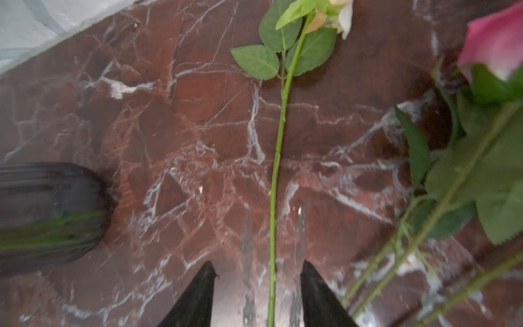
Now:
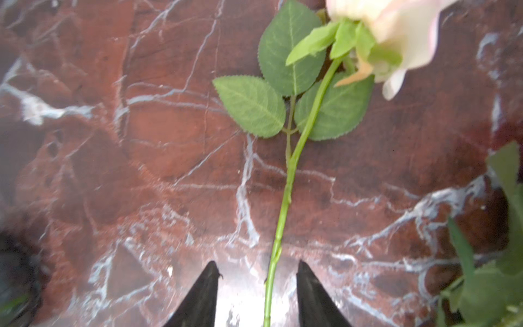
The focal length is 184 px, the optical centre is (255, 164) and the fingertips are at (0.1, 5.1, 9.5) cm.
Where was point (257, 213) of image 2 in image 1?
[263, 138]
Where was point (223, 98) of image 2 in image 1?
[237, 58]
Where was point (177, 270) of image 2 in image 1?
[206, 188]
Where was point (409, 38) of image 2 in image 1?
out of view
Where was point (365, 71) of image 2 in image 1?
[321, 17]
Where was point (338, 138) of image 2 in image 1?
[313, 69]
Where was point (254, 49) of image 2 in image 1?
[256, 30]
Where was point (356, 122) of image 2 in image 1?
[325, 57]
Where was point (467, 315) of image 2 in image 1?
[431, 190]
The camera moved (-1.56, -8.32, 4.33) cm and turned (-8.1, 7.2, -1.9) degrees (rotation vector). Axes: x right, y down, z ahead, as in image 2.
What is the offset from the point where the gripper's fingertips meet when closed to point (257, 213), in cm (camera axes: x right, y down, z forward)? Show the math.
Same point in image 1: (263, 138)
Lens distortion: small
With the camera's turn undone = (263, 138) rotated by (8.1, -7.2, 1.9) degrees = (241, 111)
Parallax in y = 111 - 213 = -102 px
Pixels from centre = 111 - 164 = -53 px
Depth = (focal length * move down - pixels from centre * move ahead) / parallax = (184 * (-8.32) - (-53) * 4.33) / (-102) = (-1530.88 - (-229.49)) / (-102) = -1301.39 / (-102) = 12.8 cm
Right of the camera ~ 0.2 cm
Down from the camera ~ 3.2 cm
Offset = (right, down, depth) - fingertips = (0.2, 3.2, 12.8) - (0.1, 5.1, 9.5) = (0.1, -1.9, 3.3) cm
Is that point where the fingertips would close? no
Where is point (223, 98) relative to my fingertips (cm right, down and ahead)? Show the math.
Same point in image 1: (237, 58)
Lens distortion: small, but non-square pixels can throw off triangulation
Depth ~ 12.2 cm
Right of the camera ~ -2.1 cm
Down from the camera ~ -4.1 cm
Offset = (right, down, depth) - fingertips = (-2.1, -4.1, 12.2) - (0.1, 5.1, 9.5) = (-2.2, -9.2, 2.7) cm
Is that point where the fingertips would close? no
